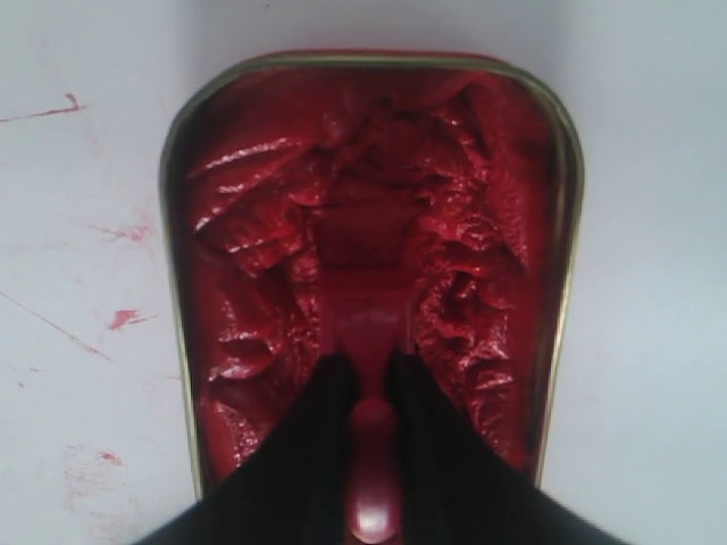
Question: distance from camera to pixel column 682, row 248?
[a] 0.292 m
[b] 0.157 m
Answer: b

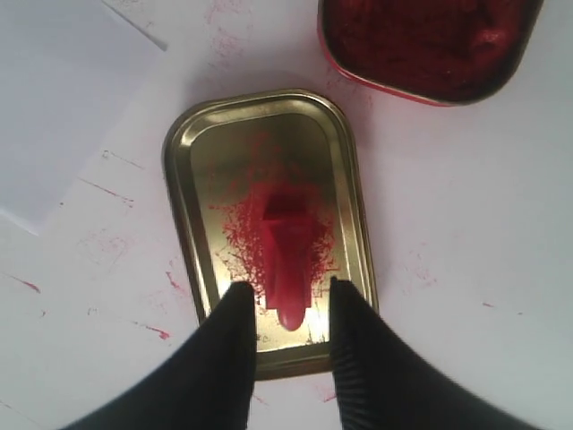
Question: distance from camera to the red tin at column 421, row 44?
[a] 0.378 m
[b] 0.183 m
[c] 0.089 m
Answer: b

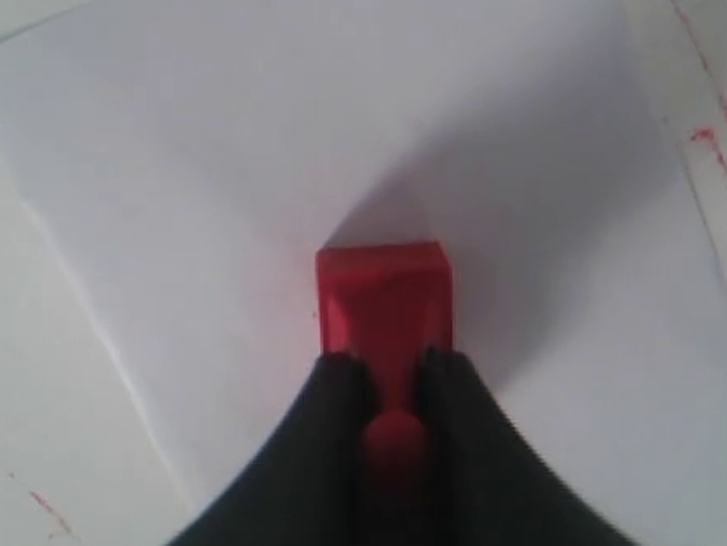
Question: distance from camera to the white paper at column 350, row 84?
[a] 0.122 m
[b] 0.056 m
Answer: a

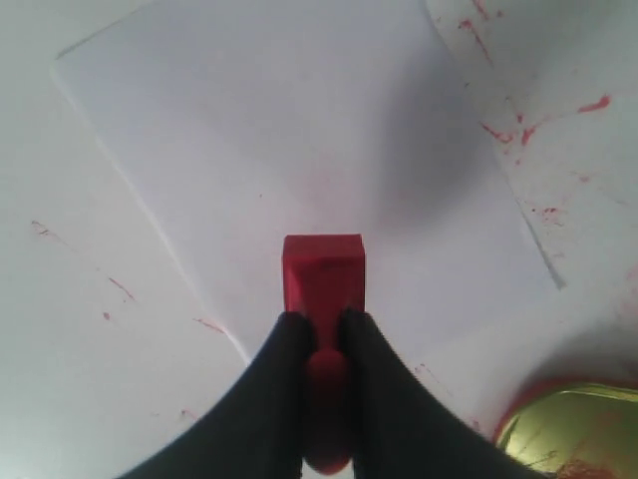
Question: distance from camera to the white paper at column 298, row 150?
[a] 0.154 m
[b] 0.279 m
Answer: a

